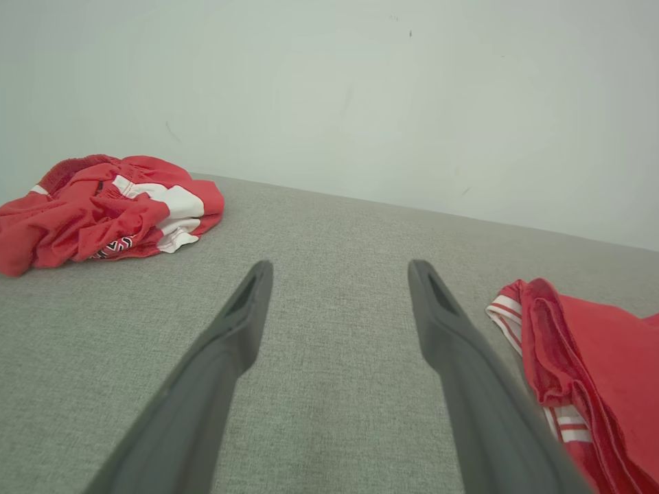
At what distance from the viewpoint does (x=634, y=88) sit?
22.82 inches

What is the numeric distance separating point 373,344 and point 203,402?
19.2 cm

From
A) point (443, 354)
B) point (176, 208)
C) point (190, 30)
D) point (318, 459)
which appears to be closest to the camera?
point (443, 354)

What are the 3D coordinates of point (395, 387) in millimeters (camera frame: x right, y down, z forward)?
(45, 95, 217)

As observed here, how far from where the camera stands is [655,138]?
0.615m

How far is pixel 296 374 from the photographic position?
216 millimetres

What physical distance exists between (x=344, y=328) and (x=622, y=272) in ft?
1.367

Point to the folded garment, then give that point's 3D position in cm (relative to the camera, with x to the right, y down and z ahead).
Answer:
(651, 385), at (21.6, 9.3, 20.4)

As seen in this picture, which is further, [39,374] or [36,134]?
[36,134]

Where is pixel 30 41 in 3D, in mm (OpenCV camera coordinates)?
(-522, -360, 573)

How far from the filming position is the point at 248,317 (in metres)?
0.084

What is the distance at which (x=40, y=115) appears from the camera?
627 mm

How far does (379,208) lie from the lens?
18.70 inches

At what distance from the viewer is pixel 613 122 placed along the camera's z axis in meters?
0.606

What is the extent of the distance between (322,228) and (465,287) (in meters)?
0.165

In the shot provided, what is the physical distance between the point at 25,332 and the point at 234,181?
0.331 m

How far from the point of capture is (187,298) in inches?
10.15

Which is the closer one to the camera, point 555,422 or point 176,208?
point 555,422
